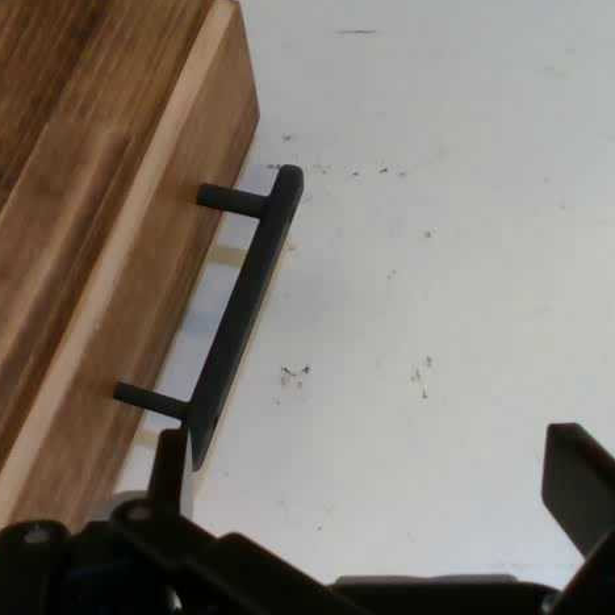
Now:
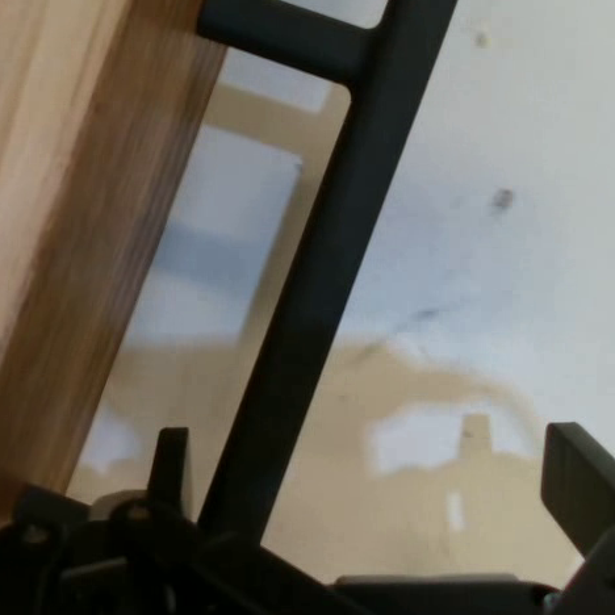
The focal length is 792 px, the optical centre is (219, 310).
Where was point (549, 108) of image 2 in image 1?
out of view
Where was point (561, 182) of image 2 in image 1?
out of view
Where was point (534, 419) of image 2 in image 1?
out of view
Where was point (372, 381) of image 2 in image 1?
out of view
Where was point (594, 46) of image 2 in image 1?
out of view
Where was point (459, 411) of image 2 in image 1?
out of view
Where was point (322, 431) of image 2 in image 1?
out of view
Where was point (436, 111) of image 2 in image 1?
out of view
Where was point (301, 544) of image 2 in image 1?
out of view
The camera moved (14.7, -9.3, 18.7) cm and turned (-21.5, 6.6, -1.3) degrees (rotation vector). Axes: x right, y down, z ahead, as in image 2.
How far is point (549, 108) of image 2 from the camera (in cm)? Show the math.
Match in image 1: out of view, so can't triangulate
Depth ≈ 24.6 cm
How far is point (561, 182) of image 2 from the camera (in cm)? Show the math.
Match in image 1: out of view, so can't triangulate
Depth ≈ 24.4 cm
